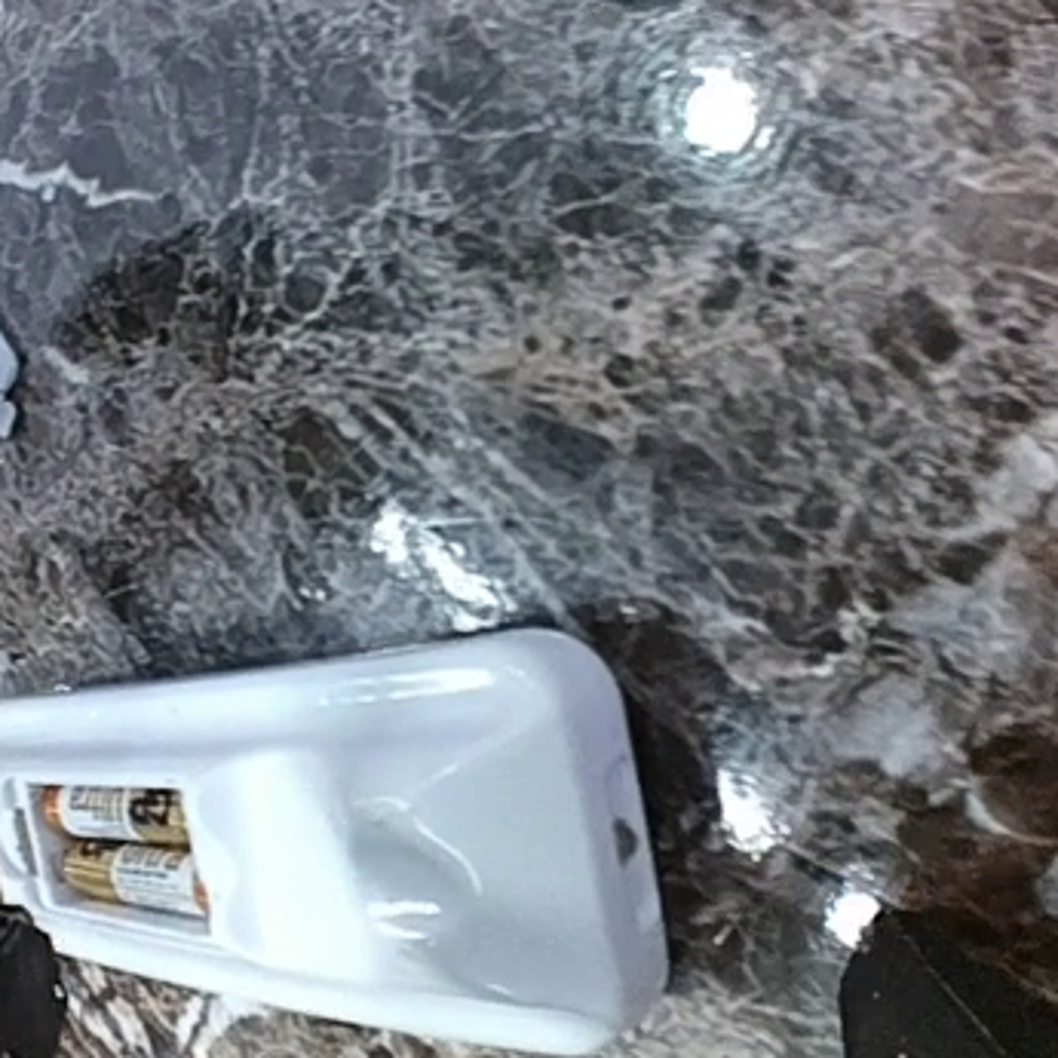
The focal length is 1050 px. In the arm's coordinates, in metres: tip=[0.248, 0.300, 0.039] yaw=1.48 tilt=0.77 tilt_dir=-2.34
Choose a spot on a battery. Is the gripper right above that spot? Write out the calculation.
Battery: at (130, 814)
Spot straight below the gripper: (519, 940)
Error right in the image ≈ -0.068 m
Error up in the image ≈ -0.001 m
Image right, in the arm's axes = (cos(yaw), sin(yaw)) = (cos(1.48), sin(1.48)) = (0.091, 0.996)
Image up, in the arm's axes = (-sin(yaw), cos(yaw)) = (-0.996, 0.091)
Move = error right × image right + error up × image up = -0.068 × (0.091, 0.996) + (-0.001) × (-0.996, 0.091) = (-0.005, -0.068) m
Goal = tip + move = (0.248, 0.300) + (-0.005, -0.068) = (0.243, 0.232) m
Distance to move = √((-0.005)² + (-0.068)²) = 0.068 m
Lined up (within 0.02 m)? 0.068 ≥ 0.02, so no
